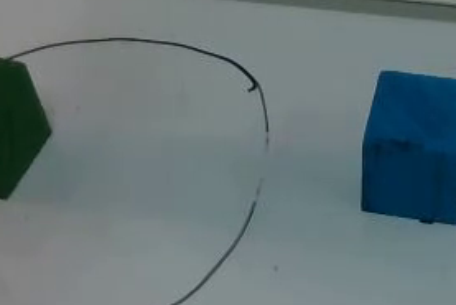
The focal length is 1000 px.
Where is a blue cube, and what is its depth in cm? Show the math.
Location: (422, 117)
Endpoints: (407, 216), (427, 77)
Apparent size = √((427 − 407)² + (216 − 77)²) = 140 px
Real size ≈ 6.8 cm
Depth = focal length × real size ÷ apparent size = 1000 × 6.8 ÷ 140 = 48.6 cm
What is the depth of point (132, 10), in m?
0.603
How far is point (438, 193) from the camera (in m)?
0.475
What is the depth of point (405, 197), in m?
0.482
